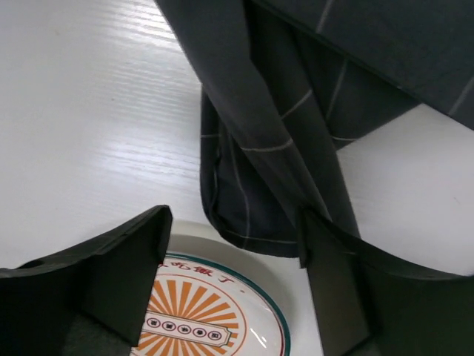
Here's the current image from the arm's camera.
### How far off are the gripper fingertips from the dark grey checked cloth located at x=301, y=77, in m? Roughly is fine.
0.08 m

